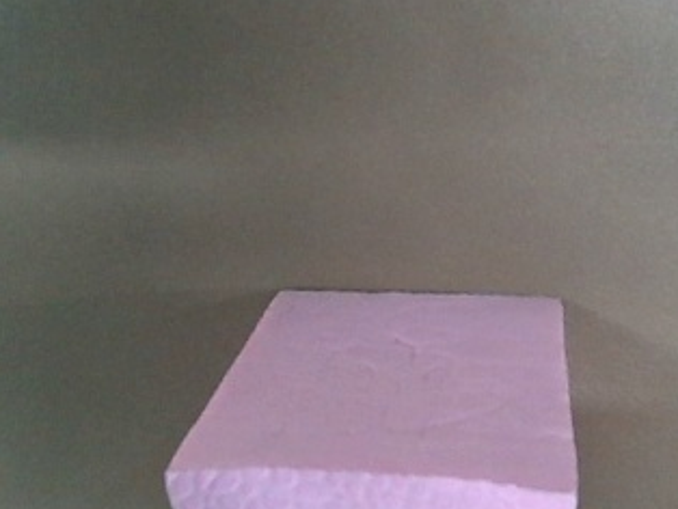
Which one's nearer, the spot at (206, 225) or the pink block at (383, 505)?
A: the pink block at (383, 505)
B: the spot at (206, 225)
A
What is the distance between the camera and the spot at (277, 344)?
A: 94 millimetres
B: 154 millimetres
B
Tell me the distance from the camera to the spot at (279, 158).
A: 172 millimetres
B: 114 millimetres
A
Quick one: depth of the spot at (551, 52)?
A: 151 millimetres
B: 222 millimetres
A
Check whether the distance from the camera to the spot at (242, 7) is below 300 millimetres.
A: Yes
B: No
A
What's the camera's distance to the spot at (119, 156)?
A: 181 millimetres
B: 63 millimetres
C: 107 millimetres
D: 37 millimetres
A
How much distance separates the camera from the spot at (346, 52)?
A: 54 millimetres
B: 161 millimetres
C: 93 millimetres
B
